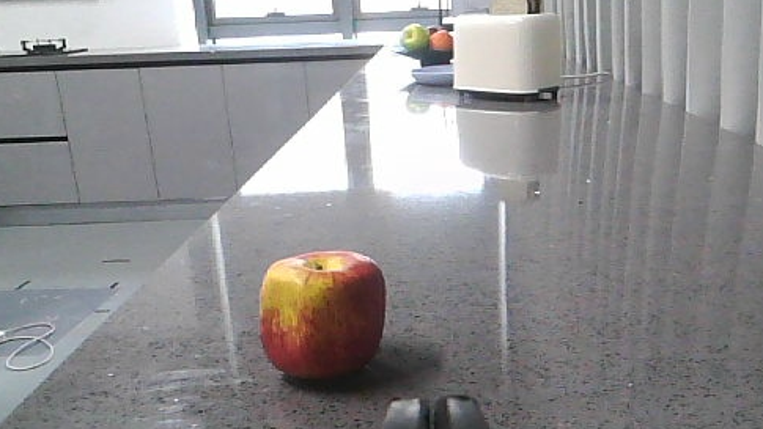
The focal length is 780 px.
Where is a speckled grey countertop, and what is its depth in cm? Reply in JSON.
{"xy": [686, 377], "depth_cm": 42.7}
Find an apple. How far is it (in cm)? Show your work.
Pixel: (321, 315)
Edge pixels: (323, 252), (323, 379)
Size in pixels = 379 - 252 = 127 px
True size ≈ 7.3 cm
Distance from the camera = focal length × true size / size in pixels = 780 × 7.3 / 127 = 44.8 cm
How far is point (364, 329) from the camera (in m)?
0.432
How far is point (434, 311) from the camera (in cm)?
53.2
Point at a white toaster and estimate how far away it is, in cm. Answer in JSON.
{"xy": [508, 54], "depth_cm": 163.9}
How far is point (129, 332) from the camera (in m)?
0.518
